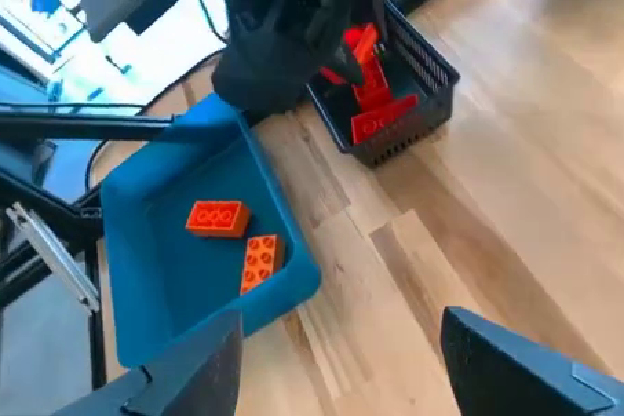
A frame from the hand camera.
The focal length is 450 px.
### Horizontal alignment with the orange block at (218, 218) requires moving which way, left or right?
Left.

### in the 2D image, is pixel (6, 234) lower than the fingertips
No.

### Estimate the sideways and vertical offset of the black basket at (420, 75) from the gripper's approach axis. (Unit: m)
Right 0.099 metres, up 0.061 metres.

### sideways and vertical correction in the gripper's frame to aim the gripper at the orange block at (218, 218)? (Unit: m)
Left 0.099 metres, down 0.075 metres.

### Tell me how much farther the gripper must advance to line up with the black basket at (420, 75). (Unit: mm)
358 millimetres.

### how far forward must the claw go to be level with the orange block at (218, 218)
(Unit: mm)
338 millimetres.

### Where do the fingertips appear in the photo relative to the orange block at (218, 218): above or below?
Below.

